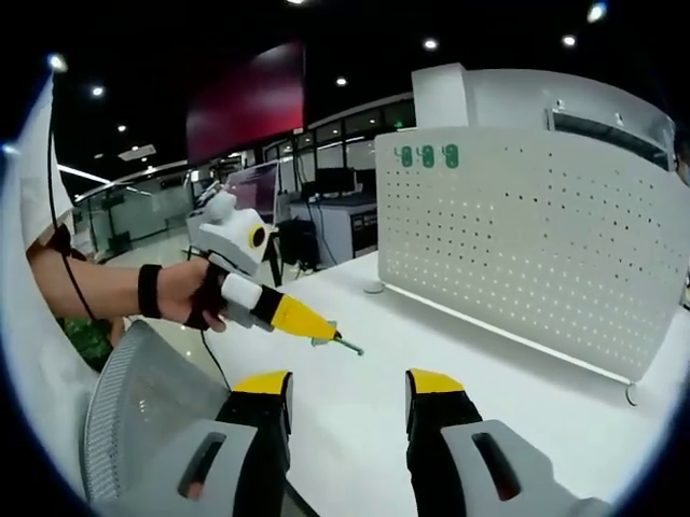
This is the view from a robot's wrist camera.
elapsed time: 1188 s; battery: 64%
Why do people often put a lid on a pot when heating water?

A lid keeps heat and steam in, so the water boils sooner.

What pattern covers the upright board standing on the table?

It is covered with rows of small holes.

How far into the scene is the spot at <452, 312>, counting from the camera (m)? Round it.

Approx. 0.4 m

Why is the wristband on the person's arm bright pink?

The wristband isn't pink; it is black.

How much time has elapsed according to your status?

1188 s

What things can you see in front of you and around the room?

I can see a white table, a perforated board with green pieces on it, a person's arm with a handheld gripper, a mesh chair, a large screen and ceiling lights.

